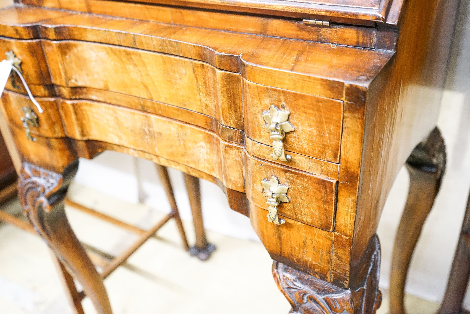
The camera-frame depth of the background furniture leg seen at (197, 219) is 1528 millimeters.
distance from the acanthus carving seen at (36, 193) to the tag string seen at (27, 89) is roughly 202 millimeters
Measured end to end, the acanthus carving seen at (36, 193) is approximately 122 millimeters.
